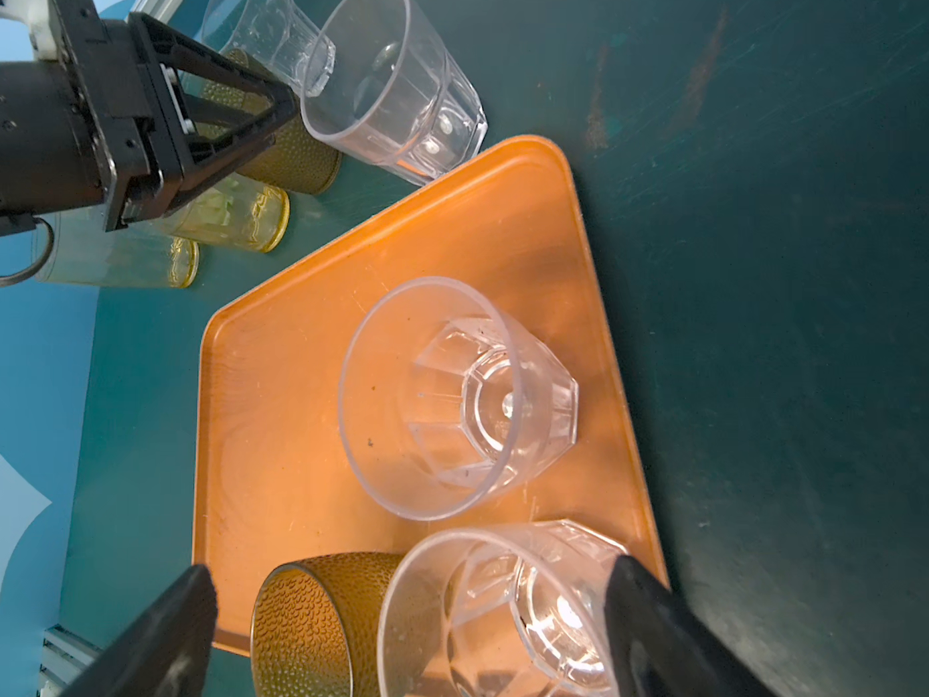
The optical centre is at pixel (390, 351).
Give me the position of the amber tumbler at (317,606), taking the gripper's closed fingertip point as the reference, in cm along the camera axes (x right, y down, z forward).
(-3.7, 7.0, 11.3)
